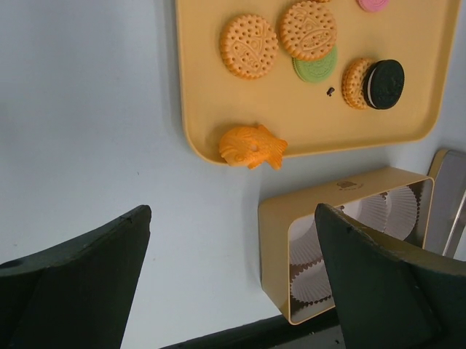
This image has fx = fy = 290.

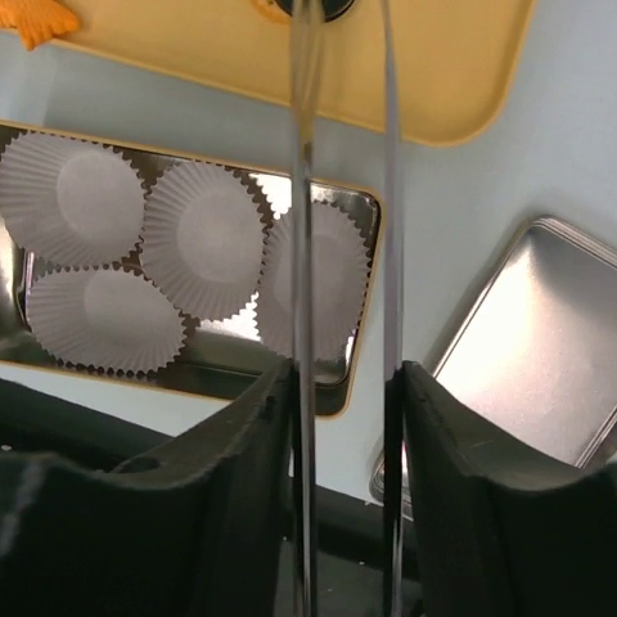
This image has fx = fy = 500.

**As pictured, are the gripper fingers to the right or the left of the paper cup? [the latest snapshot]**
right

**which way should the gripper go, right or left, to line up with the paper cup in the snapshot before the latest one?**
right

